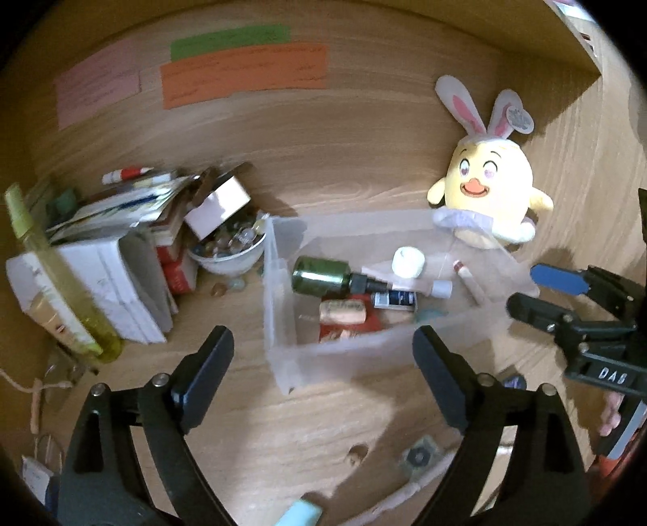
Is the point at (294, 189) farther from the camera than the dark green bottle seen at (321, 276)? Yep.
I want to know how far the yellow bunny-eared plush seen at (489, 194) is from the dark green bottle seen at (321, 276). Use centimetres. 25.6
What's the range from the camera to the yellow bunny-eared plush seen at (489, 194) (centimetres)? 27.8
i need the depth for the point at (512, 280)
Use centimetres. 21.5
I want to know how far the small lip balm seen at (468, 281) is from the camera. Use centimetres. 27.9
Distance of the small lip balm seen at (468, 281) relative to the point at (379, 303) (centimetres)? 13.0
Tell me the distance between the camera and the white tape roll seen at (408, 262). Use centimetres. 28.5
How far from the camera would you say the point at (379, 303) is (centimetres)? 25.8
